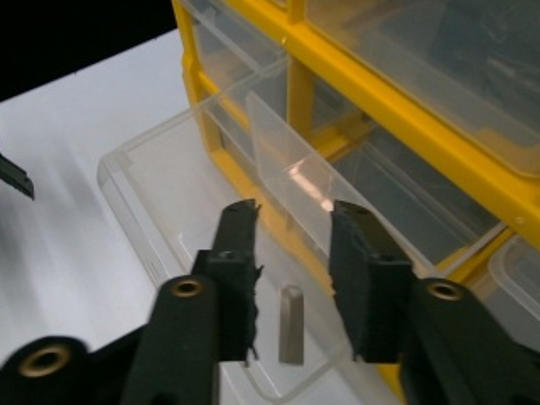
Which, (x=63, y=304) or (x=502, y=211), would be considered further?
(x=63, y=304)

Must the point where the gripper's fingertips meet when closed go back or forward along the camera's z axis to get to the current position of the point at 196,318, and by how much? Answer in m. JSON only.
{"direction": "back", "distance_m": 0.053}

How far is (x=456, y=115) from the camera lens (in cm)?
12.5

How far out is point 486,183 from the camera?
11.8 cm

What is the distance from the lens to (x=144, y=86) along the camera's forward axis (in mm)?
479

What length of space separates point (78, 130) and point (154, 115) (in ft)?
0.31

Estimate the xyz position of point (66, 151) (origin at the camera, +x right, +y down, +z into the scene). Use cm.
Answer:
(-24.0, -6.1, 42.3)

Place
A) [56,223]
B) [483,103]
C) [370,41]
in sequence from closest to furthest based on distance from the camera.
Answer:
[483,103] < [370,41] < [56,223]

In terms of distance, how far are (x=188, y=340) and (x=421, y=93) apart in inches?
4.61

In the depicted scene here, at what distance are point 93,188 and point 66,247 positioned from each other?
7.2 cm

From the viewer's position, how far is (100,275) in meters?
0.34

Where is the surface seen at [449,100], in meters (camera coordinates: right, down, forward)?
(0.060, -0.034, 0.125)

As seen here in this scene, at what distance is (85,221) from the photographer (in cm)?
36.8

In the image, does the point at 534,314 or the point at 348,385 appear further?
the point at 348,385

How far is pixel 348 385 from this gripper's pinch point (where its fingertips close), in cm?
22.0

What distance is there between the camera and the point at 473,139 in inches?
4.84

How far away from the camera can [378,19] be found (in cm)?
13.4

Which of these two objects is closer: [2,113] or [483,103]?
[483,103]

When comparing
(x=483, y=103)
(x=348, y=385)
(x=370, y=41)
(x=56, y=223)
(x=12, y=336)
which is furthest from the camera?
(x=56, y=223)

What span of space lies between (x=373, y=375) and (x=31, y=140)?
44.9 cm

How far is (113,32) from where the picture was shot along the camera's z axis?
2.214 feet

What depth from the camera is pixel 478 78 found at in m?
0.11

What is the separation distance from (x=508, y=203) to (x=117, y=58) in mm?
538

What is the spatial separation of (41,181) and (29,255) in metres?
0.09

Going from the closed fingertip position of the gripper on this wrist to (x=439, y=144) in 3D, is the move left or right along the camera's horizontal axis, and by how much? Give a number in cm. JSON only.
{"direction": "right", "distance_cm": 5.3}

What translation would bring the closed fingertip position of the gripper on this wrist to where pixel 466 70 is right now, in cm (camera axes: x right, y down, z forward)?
(5.6, -4.8, 0.3)

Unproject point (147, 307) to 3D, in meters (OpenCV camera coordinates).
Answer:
(-0.107, 0.092, 0.317)
